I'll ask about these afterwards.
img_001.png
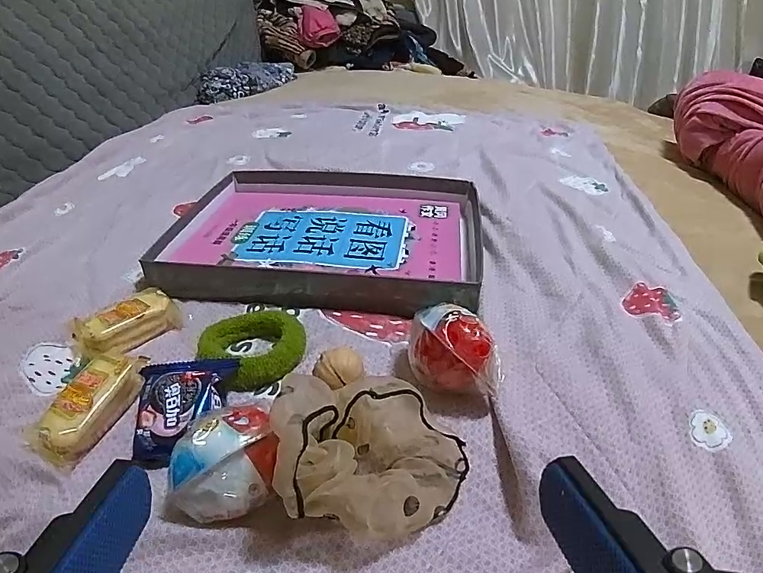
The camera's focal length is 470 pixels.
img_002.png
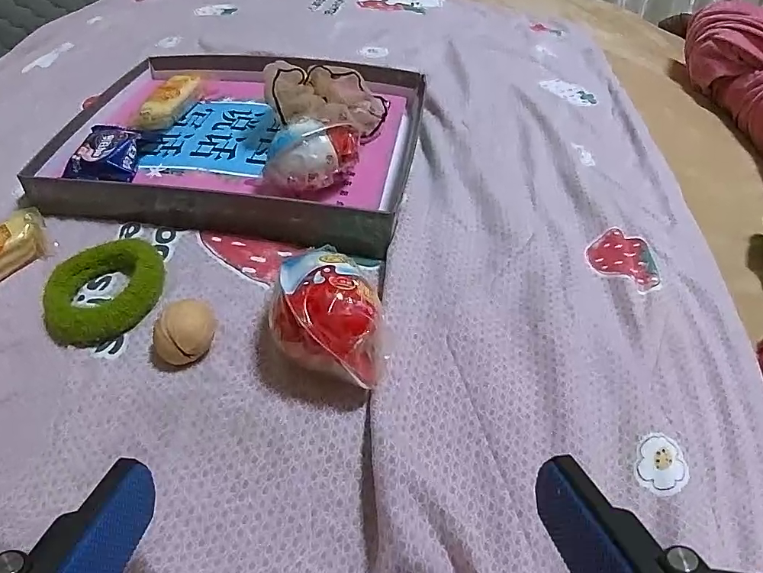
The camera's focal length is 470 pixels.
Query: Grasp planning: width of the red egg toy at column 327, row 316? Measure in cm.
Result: 4.9 cm.
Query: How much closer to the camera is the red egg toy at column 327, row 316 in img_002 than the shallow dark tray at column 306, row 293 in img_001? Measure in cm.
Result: 18.9 cm.
